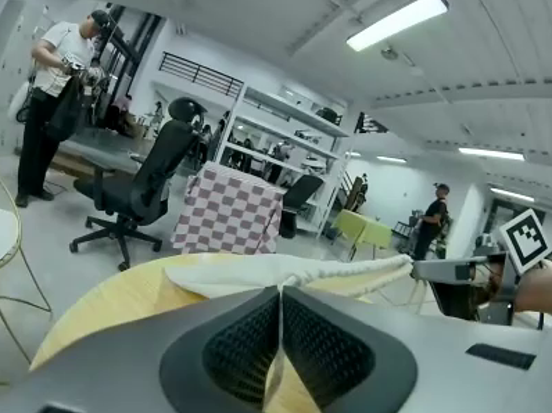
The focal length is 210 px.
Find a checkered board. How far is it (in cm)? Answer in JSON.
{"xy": [230, 211], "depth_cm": 146.1}
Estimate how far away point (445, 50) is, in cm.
178.5
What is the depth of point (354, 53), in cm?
268.5
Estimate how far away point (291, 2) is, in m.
2.087
